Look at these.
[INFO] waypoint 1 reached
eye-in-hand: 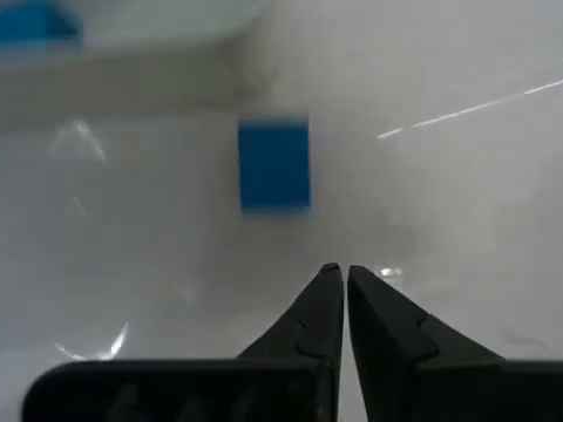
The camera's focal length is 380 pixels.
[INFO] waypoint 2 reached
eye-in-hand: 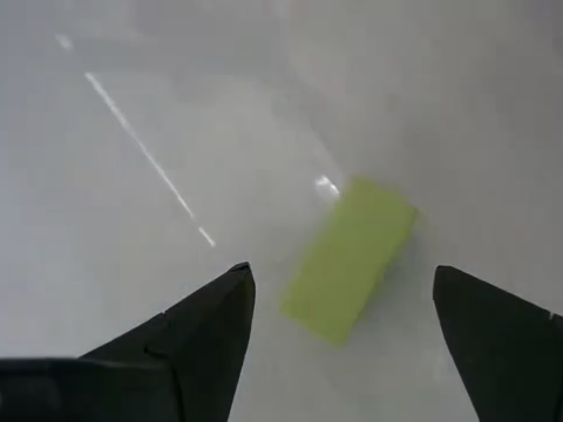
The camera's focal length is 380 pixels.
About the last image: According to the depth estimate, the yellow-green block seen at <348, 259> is 14.6 cm from the camera.
